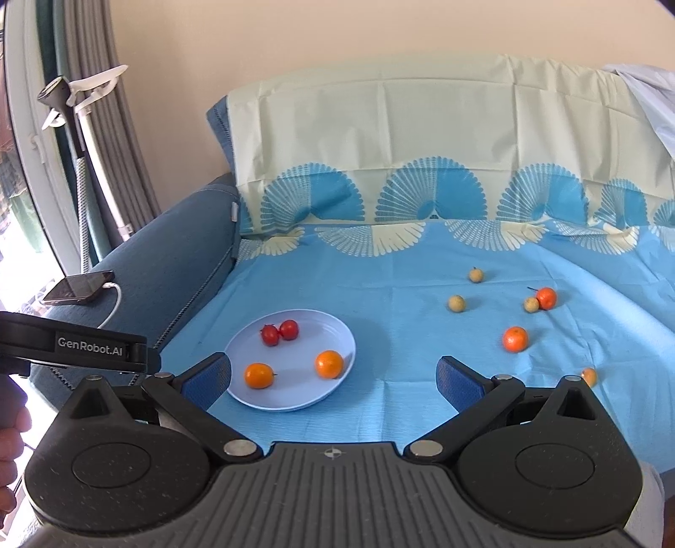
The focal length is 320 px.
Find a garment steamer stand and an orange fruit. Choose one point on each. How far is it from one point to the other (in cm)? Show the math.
Garment steamer stand: at (97, 82), depth: about 51.5 cm
Orange fruit: at (329, 364), depth: about 40.2 cm
Gap across the image: about 87.1 cm
Depth gap = 51.5 - 40.2 = 11.3 cm
Straight-line distance = sqrt(gap across the image^2 + depth gap^2) = sqrt(87.1^2 + 11.3^2) = 87.8 cm
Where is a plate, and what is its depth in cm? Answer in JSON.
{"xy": [296, 387], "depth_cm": 40.7}
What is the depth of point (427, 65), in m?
0.575
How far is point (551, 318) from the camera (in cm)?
42.4
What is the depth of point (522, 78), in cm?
53.2
